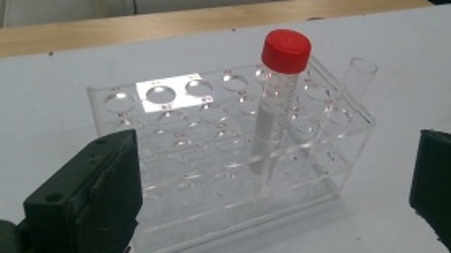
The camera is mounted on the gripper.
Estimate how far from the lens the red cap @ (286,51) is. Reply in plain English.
The red cap @ (286,51) lies at roughly 15.1 cm from the camera.
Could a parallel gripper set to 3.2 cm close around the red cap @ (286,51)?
yes
